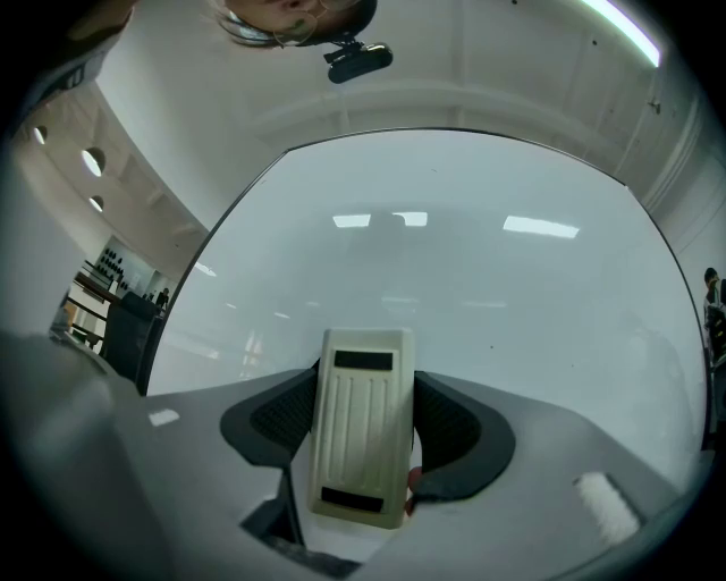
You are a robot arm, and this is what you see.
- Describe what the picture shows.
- A fisheye view shows a gripper with black fingers holding a cream, ridged rectangular block with two dark strips in front of a glossy white board, with ceiling lights above and part of a person's face at the top edge.
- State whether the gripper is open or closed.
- Partly open, around an object
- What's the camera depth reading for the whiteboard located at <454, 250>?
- Roughly 16.7 centimeters.
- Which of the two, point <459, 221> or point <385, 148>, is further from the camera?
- Point <385, 148> is further.
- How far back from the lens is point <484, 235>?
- 16.8 centimeters from the camera.
